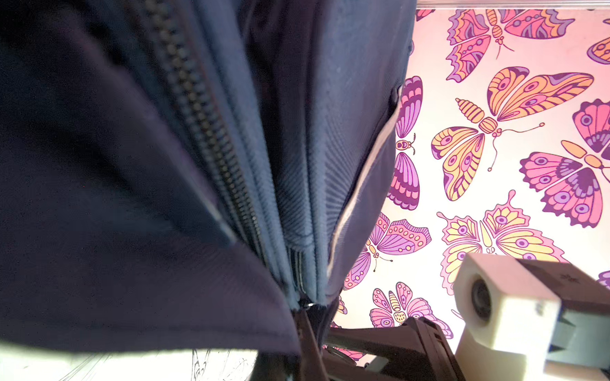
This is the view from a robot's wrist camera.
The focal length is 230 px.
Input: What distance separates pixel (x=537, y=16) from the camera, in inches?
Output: 21.5 inches
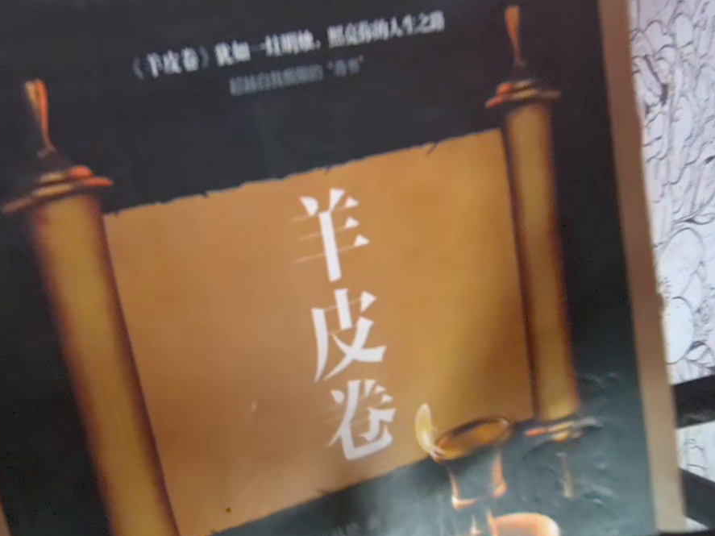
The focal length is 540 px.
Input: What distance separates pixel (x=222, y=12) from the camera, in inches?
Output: 3.7 inches
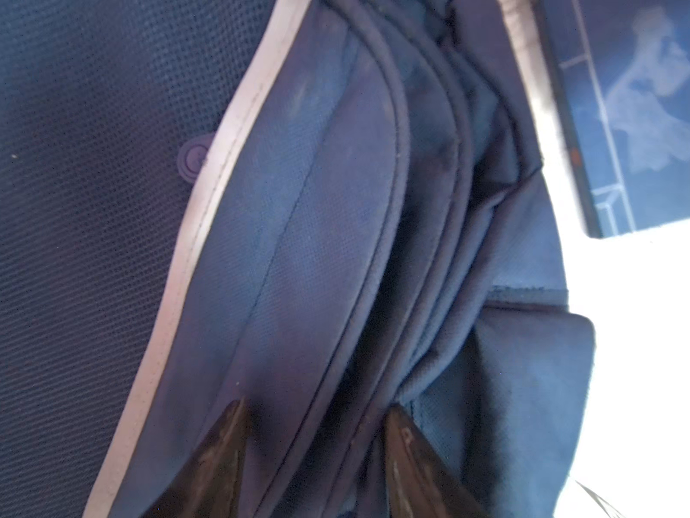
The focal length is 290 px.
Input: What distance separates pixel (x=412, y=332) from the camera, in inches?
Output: 3.6 inches
